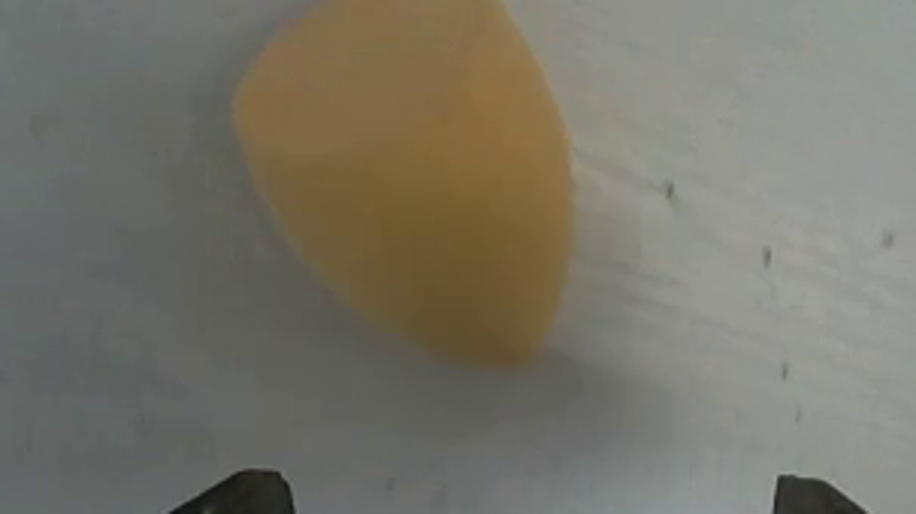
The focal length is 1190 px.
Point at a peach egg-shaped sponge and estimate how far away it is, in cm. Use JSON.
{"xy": [412, 161], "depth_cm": 14.2}
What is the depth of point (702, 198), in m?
0.187
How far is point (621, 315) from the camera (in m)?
0.188
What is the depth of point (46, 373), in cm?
17.7
